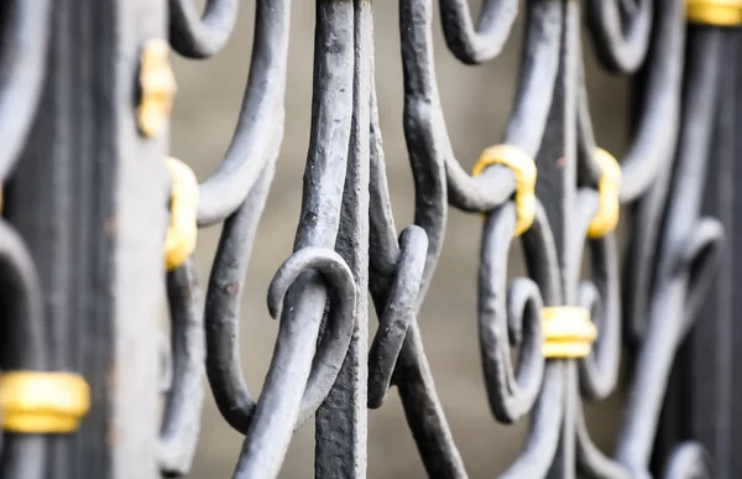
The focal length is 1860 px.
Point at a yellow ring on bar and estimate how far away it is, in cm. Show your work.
Position in the image: (181, 214)
Edge pixels: (177, 266), (182, 162)
Apparent span = sqrt((182 - 177)**2 + (266 - 162)**2) = 104 px
True span ~ 4.8 cm
Distance from the camera = focal length * true span / apparent span = 1860 * 4.8 / 104 = 85.8 cm
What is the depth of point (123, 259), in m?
0.797
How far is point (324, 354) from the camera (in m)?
0.911
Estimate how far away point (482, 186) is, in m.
1.053
